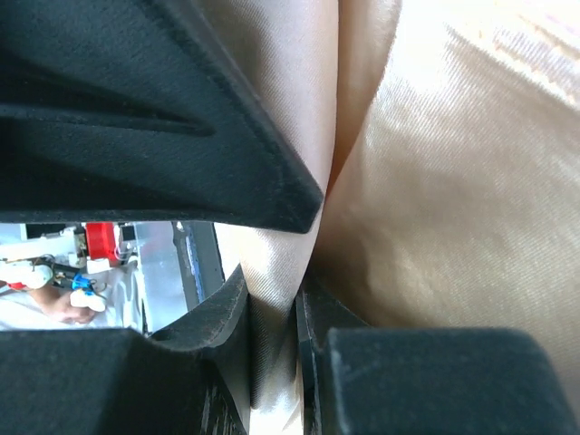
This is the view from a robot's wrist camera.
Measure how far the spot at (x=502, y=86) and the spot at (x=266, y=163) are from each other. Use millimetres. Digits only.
51
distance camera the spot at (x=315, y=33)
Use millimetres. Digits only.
91
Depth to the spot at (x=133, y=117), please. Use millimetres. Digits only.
64
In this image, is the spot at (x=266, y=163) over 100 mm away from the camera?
nope
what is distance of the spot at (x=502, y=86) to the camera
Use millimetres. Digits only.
72
